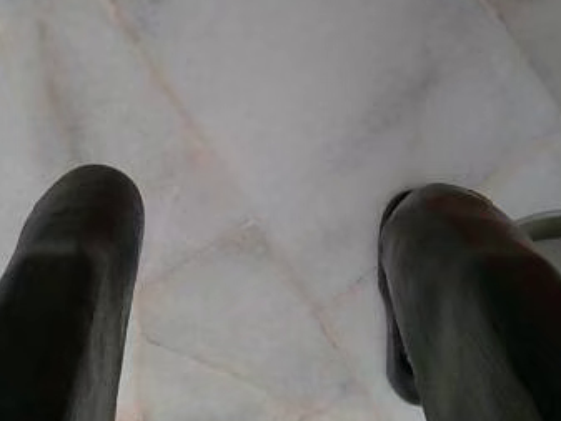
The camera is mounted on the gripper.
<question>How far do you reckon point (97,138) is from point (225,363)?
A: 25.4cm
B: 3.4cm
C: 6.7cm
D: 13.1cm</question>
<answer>A: 25.4cm</answer>
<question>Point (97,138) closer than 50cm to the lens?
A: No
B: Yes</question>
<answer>A: No</answer>
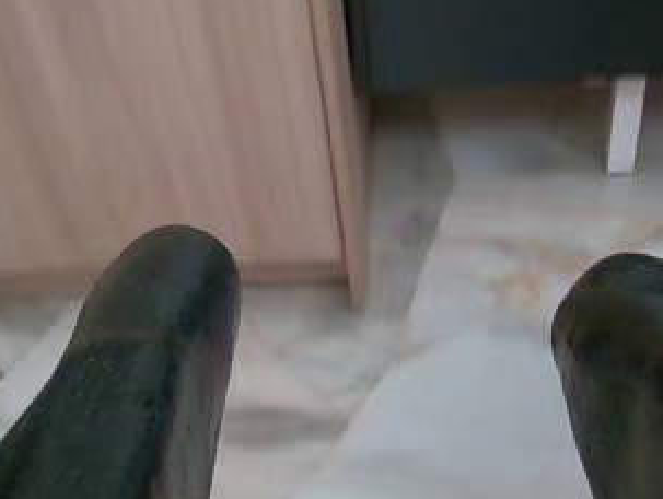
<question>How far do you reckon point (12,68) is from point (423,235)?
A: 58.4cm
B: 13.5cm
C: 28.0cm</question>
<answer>A: 58.4cm</answer>
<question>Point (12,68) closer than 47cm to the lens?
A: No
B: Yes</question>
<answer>A: No</answer>
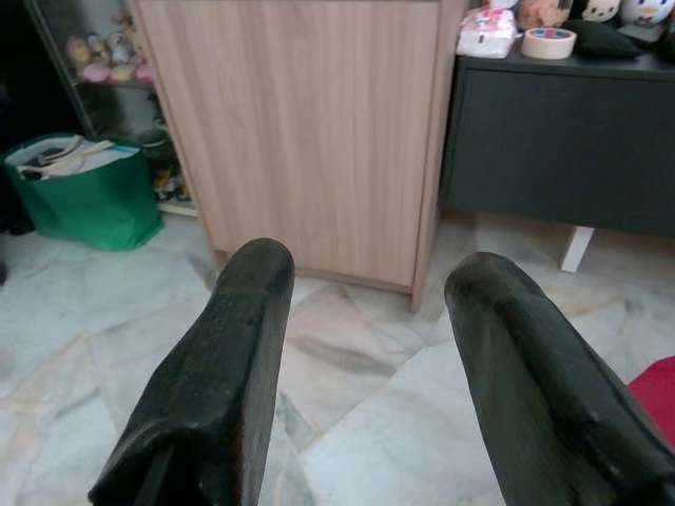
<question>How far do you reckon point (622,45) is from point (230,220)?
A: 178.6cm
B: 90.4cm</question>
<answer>B: 90.4cm</answer>
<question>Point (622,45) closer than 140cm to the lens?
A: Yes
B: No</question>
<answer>A: Yes</answer>
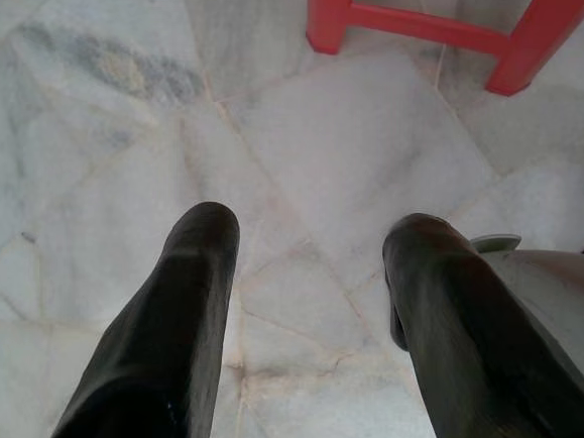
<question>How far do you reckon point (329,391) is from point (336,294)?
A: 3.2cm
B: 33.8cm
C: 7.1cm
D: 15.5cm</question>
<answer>D: 15.5cm</answer>
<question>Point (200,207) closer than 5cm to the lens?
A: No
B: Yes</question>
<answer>A: No</answer>
